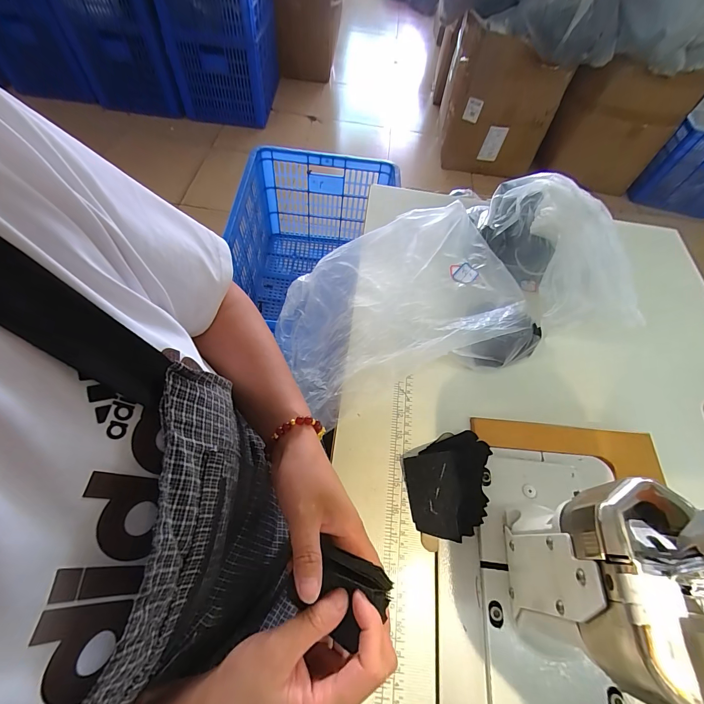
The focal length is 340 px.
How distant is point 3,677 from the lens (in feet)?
0.480

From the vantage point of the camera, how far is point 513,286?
1.351 ft

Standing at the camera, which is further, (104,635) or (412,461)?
(412,461)

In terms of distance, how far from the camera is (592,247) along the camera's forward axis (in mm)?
382

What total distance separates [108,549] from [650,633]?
0.891ft

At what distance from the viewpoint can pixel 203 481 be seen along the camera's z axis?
0.223 m

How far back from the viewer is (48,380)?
17.1 centimetres

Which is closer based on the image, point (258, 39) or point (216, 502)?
point (216, 502)

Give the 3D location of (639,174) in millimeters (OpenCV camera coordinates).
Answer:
(1691, -1041, 1981)

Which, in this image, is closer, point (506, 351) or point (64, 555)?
point (64, 555)

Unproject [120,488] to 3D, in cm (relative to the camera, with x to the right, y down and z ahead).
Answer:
(-13.2, 7.8, 19.3)

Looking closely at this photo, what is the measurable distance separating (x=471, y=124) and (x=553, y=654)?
7.305 ft

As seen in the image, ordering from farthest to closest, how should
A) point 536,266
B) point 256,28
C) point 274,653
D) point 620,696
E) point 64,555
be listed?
point 256,28, point 536,266, point 620,696, point 274,653, point 64,555

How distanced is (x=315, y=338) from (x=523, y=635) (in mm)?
372

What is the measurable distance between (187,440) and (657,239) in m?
0.677

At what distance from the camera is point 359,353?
39.1cm

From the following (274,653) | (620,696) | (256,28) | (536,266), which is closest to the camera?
(274,653)

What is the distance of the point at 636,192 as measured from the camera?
6.787ft

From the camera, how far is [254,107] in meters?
2.024

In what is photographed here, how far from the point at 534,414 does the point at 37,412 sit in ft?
1.409

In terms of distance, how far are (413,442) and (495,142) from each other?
208.0 centimetres

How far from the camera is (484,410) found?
391 mm

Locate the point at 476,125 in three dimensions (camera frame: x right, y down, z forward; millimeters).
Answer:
(679, -1233, 1839)
